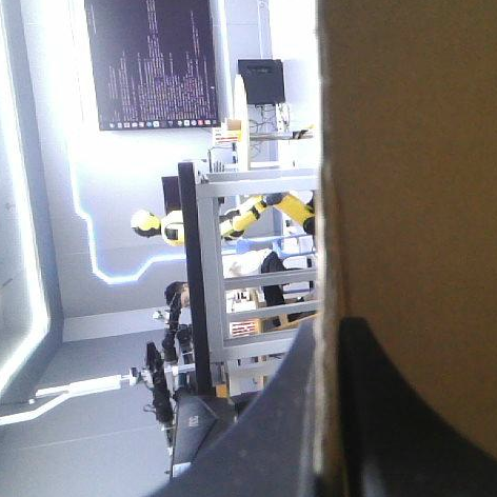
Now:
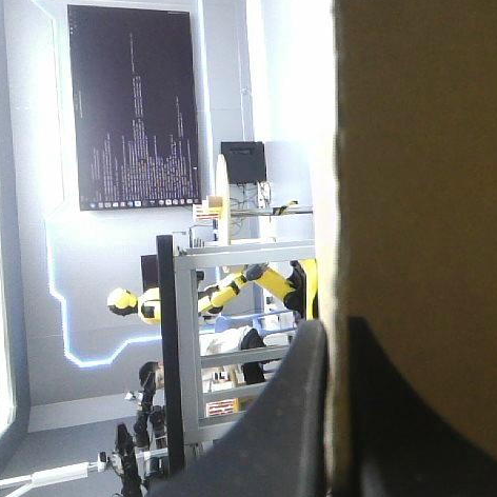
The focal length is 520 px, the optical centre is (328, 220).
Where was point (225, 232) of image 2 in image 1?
[245, 155]
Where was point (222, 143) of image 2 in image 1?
[239, 61]
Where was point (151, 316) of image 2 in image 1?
[174, 238]
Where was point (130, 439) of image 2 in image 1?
[159, 356]
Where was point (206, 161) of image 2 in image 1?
[224, 81]
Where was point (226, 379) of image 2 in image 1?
[248, 299]
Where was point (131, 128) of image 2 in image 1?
[146, 45]
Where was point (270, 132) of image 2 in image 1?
[288, 49]
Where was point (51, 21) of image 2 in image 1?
out of view
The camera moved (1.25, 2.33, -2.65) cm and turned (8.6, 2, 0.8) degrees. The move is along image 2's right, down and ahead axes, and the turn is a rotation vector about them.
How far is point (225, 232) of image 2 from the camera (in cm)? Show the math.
Same point in image 1: (245, 155)
Lens distortion: small
Corrected for the turn = (245, 155) rotated by (-8.6, -2, -0.8) degrees = (227, 235)
Shift in y = 235 - 232 = 3 px, too small to triangulate
Estimated depth: about 331.2 cm
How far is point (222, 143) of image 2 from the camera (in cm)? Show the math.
Same point in image 1: (239, 61)
Lens distortion: small
Corrected for the turn = (239, 61) rotated by (-8.6, -2, -0.8) degrees = (222, 144)
Shift in y = 144 - 143 = 1 px, too small to triangulate
Estimated depth: about 497.4 cm
